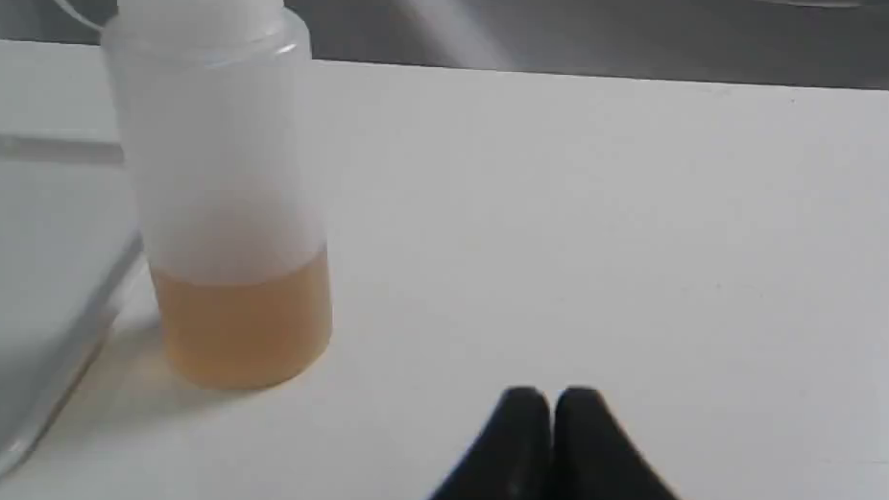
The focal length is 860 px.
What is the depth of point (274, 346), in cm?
36.7
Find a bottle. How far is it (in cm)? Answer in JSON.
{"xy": [216, 183], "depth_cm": 32.1}
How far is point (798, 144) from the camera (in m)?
0.642
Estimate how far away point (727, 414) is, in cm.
39.1
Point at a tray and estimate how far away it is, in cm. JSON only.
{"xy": [5, 280], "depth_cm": 41.0}
